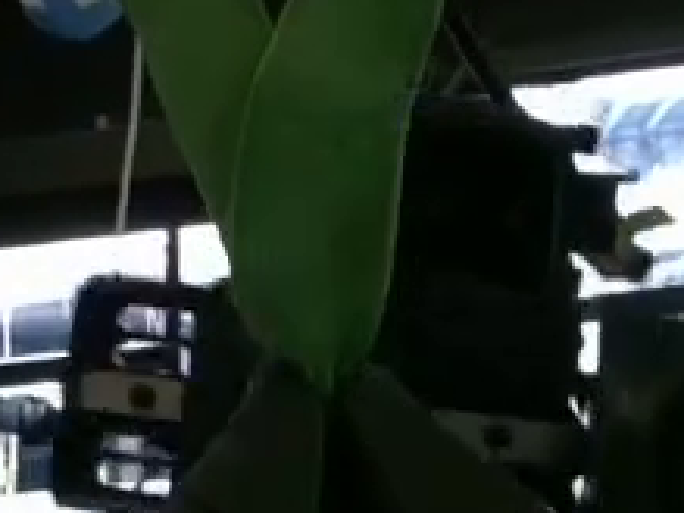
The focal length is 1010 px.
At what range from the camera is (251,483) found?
0.075m

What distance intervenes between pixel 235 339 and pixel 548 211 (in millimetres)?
77

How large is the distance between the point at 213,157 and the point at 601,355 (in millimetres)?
139

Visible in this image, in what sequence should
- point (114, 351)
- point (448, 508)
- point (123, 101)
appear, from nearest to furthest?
point (448, 508) < point (114, 351) < point (123, 101)

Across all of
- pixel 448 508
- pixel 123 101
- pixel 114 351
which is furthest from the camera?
pixel 123 101

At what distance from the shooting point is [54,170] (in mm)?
3134

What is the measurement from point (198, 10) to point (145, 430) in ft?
0.439

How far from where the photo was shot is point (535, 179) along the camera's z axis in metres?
0.236

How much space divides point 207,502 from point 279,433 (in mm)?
13

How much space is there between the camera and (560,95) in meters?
3.365

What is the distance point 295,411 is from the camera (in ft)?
0.293

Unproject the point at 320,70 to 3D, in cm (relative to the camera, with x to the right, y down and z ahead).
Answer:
(-0.3, -2.0, 10.7)

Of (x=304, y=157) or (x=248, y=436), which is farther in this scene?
(x=304, y=157)

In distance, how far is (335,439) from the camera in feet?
0.293

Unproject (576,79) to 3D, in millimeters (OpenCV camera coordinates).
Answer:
(745, -572, 3351)

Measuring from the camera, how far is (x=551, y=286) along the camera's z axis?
0.235m

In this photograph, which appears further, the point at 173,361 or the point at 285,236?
the point at 173,361

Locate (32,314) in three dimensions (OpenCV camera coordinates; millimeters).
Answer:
(-1000, 187, 3182)

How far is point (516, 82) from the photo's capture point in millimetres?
3277

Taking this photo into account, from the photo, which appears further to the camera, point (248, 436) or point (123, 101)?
point (123, 101)

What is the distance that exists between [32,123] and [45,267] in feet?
1.528

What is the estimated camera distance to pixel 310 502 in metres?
0.073
